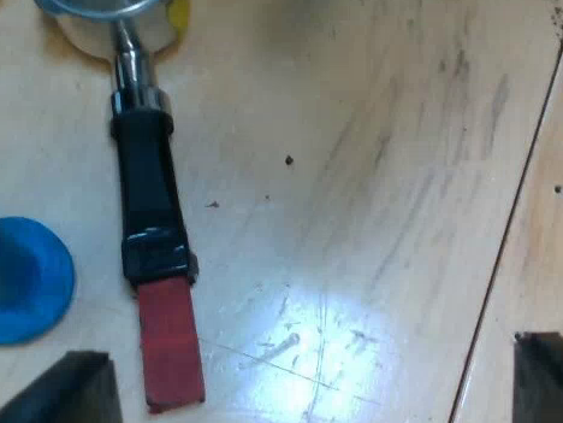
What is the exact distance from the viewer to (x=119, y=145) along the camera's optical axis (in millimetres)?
297

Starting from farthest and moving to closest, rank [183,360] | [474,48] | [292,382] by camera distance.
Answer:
[474,48] → [292,382] → [183,360]

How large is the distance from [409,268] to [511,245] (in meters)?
0.047

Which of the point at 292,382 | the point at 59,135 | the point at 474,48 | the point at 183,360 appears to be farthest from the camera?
the point at 474,48

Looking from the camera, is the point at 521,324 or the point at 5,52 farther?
the point at 5,52

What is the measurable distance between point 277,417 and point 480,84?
177 millimetres

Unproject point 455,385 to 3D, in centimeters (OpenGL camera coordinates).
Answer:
(7.2, -7.2, -29.9)

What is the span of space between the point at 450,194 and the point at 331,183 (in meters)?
0.053

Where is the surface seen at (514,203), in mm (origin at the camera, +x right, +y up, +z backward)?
(104, 4, -324)

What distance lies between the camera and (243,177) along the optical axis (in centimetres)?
32.0

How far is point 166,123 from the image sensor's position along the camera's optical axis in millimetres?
306

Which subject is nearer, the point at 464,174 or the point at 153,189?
the point at 153,189

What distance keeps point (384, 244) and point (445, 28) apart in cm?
11.1

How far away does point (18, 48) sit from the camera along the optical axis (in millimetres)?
330

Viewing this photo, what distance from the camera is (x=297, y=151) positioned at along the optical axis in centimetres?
32.5

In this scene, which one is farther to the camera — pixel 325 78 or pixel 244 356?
pixel 325 78

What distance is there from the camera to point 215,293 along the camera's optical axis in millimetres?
304

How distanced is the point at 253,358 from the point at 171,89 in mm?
125

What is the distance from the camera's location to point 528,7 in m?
0.353

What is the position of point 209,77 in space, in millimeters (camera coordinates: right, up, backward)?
(-32, 60, -332)

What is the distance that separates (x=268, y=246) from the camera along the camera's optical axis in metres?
0.311

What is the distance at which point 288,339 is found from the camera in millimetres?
300
